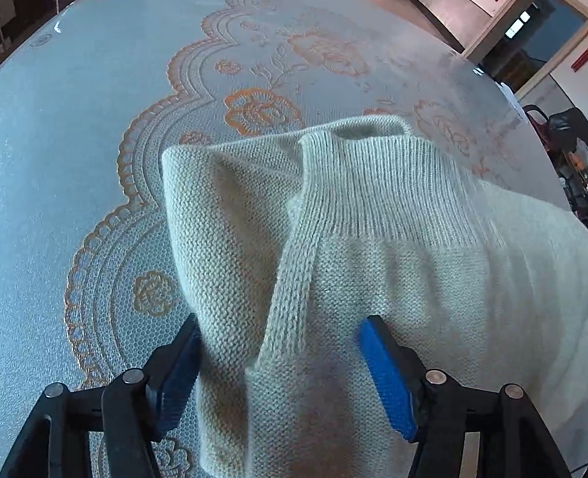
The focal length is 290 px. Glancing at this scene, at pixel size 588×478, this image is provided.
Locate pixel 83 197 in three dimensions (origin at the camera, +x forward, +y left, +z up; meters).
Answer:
(0.111, 0.100, 0.020)

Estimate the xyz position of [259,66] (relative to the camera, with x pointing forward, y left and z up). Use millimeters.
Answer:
(191, 25, 130)

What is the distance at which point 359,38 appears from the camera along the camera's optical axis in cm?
28.0

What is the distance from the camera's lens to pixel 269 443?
0.09 meters

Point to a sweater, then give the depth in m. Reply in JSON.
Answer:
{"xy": [379, 263], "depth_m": 0.127}

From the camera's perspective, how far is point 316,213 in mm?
133

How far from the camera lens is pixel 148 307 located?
10.5cm

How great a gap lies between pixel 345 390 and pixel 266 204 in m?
0.09

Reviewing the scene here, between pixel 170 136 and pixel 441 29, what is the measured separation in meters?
5.78

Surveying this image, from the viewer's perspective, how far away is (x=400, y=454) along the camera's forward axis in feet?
0.32

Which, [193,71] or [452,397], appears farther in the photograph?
[193,71]

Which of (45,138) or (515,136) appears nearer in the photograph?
(45,138)

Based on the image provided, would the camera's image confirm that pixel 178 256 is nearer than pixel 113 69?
Yes

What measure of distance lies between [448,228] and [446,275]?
0.03m

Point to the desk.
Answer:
(25, 206)

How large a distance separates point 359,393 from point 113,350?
10.1cm

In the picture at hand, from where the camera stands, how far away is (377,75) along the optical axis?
0.806 feet

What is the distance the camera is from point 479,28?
3033 mm

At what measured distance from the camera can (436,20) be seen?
3.73m
